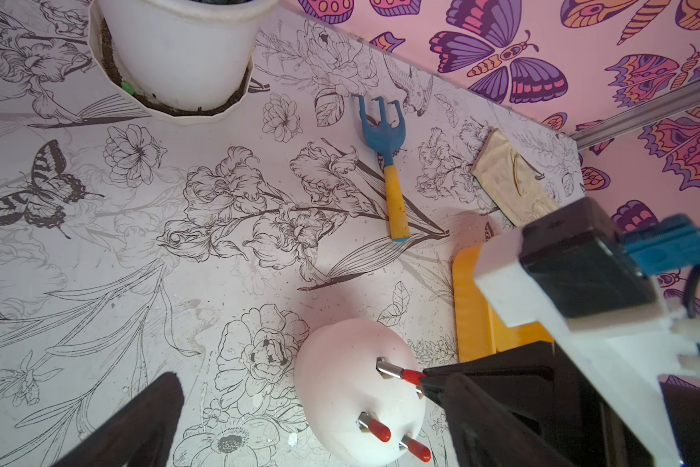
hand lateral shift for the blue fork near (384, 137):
4.0 in to the right
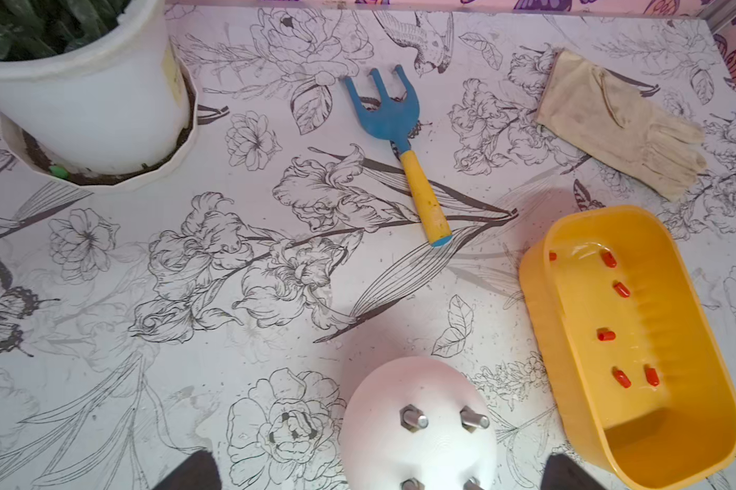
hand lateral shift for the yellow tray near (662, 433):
11.8 in to the right
